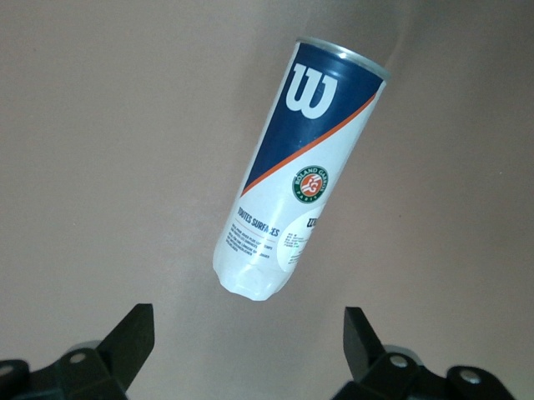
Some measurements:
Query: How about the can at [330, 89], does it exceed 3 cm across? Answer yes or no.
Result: Yes.
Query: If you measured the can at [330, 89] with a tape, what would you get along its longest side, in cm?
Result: Around 20.5 cm, longest side.
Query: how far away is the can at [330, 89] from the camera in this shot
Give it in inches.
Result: Its depth is about 8.5 in.
